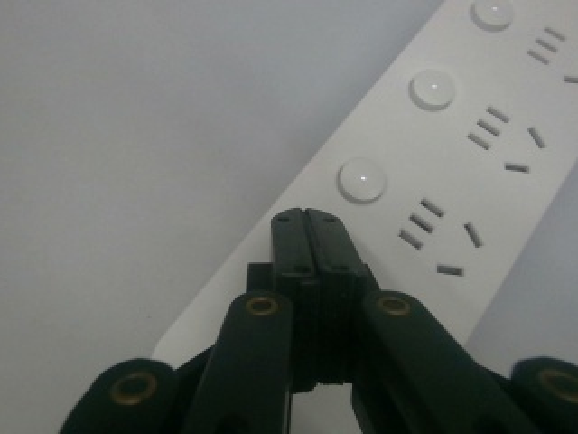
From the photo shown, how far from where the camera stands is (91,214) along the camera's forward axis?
0.494ft

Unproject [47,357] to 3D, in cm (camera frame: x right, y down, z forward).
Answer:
(-8.7, 5.0, 13.4)

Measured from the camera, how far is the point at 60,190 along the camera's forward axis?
5.99 inches

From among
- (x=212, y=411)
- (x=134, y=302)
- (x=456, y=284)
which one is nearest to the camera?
(x=212, y=411)

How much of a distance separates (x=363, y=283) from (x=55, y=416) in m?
0.122

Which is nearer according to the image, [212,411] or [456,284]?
[212,411]

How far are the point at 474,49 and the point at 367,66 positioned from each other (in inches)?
1.79

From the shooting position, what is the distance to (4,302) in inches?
5.43

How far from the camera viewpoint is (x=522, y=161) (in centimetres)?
13.7

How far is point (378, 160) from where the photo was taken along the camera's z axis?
0.438 feet

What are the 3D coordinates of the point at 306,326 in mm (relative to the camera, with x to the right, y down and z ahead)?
(3, 21, 75)

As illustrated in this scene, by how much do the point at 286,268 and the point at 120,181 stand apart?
10.7cm

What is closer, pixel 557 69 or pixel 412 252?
pixel 412 252

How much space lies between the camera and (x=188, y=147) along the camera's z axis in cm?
16.2

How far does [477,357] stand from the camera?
14.7 centimetres

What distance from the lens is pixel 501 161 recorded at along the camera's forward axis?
13.6 centimetres

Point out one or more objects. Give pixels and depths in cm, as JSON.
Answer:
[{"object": "power strip", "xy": [465, 152], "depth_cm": 13.6}, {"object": "round button", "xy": [360, 179], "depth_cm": 12.9}]

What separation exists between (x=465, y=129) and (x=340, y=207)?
0.172 feet
